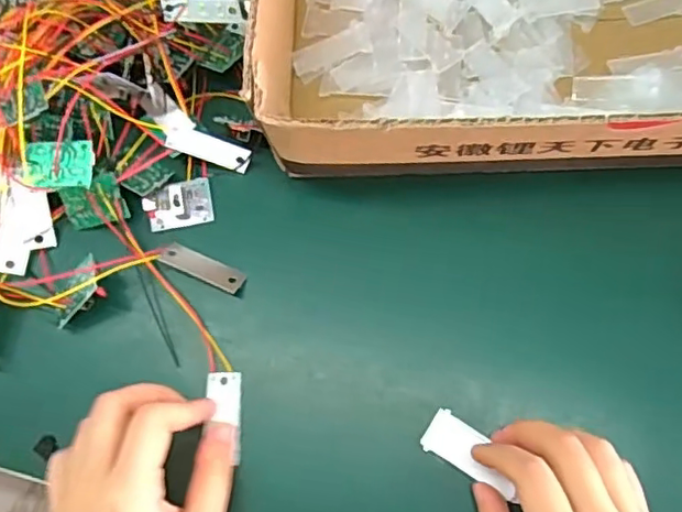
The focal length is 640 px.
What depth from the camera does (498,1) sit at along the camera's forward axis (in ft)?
1.23

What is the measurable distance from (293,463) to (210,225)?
0.14m

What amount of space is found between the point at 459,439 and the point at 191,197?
0.650ft

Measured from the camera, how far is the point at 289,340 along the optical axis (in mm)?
346

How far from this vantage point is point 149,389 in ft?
1.05

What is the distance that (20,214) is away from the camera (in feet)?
1.20

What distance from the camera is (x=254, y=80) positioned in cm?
30.3

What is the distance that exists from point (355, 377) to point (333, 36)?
200 millimetres

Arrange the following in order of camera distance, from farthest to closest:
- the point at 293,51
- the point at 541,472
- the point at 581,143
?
the point at 293,51, the point at 581,143, the point at 541,472

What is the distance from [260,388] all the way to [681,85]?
286 mm

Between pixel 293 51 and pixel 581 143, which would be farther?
pixel 293 51

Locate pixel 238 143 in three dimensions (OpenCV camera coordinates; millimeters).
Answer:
(-59, -66, 378)

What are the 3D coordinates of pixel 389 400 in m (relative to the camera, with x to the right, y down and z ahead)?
(0.025, 0.074, 0.329)

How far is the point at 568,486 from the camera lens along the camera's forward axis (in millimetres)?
265

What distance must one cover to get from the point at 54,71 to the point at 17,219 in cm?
8.3

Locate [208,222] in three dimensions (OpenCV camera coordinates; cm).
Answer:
(-7.5, -1.9, 37.2)

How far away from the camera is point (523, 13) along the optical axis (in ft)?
1.23

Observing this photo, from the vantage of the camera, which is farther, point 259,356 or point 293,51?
point 293,51

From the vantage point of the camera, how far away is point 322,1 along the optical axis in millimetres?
397

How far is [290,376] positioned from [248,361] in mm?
24

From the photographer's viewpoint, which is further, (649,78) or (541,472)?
(649,78)

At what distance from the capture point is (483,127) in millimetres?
291

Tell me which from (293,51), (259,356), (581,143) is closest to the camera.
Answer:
(581,143)
